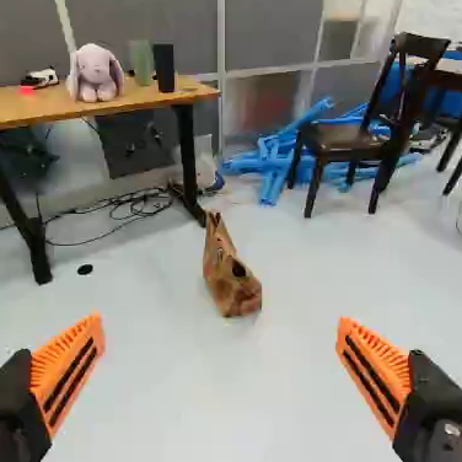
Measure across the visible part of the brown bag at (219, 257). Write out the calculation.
True size ≈ 39.3 cm
Opposite edges: (205, 228), (247, 313)
Size in pixels = √((247 - 205)² + (313 - 228)²) = 95 px
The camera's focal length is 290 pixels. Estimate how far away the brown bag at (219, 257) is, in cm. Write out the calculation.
Distance = focal length × true size / size in pixels = 290 × 39.3 / 95 = 120.0 cm
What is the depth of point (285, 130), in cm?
221.1
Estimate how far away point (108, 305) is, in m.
1.27
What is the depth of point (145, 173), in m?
1.98
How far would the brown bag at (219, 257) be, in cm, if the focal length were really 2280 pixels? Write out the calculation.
Distance = focal length × true size / size in pixels = 2280 × 39.3 / 95 = 943.2 cm
